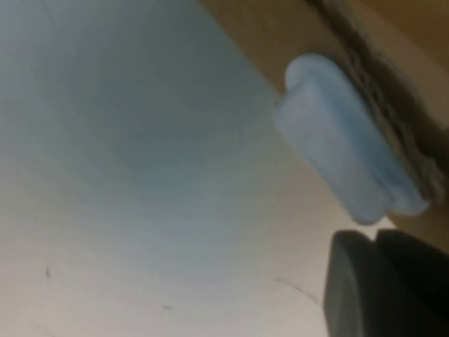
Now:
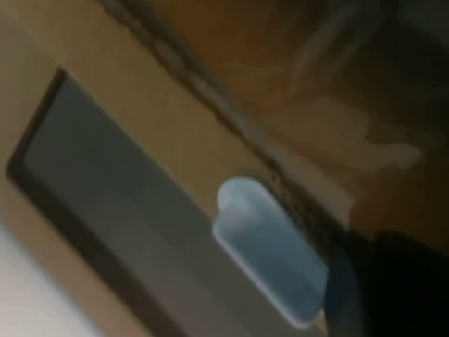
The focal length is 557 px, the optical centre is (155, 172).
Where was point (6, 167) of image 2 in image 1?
out of view
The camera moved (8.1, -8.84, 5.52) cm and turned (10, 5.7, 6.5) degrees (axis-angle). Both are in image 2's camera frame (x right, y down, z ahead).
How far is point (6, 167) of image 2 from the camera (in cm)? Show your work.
Same point in image 1: out of view, so can't triangulate
Estimated depth ≈ 27.7 cm
